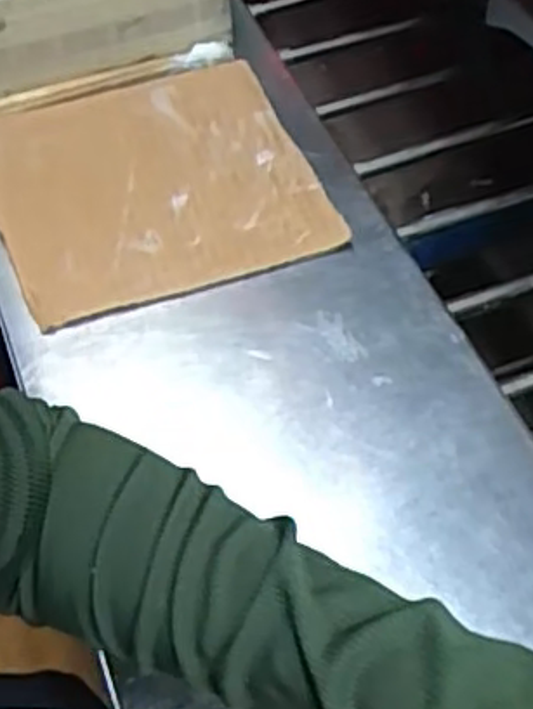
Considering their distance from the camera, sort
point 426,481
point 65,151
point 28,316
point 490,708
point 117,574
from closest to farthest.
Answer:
1. point 490,708
2. point 117,574
3. point 426,481
4. point 28,316
5. point 65,151

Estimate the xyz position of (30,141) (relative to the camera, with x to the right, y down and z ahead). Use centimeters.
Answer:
(-15.7, -14.2, 64.0)

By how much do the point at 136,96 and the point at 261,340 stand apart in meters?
0.21

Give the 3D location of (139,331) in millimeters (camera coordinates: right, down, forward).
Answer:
(-71, -13, 546)

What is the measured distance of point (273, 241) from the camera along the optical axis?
1.899ft

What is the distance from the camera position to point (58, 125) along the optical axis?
641mm

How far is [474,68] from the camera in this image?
2.380 ft

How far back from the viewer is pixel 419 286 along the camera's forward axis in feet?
1.87

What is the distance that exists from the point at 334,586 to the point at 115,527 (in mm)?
80

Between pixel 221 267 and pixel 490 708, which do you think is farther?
pixel 221 267

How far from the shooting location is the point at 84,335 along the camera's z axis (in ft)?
1.80

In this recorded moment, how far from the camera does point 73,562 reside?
35.0 centimetres

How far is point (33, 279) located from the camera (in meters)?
0.57

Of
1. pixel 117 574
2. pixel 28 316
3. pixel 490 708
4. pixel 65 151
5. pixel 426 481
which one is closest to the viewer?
pixel 490 708

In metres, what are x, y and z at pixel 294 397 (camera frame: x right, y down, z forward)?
(0.014, 0.022, 0.523)

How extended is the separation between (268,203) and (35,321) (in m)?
0.16

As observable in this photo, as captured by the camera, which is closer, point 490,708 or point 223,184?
point 490,708

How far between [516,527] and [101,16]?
0.41m

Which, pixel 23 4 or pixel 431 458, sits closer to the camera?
pixel 431 458

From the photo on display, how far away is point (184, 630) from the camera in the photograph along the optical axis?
1.082 feet

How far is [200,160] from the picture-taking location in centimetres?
60.9

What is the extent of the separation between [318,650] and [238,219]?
13.26 inches

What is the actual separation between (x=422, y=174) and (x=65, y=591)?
57.2 centimetres
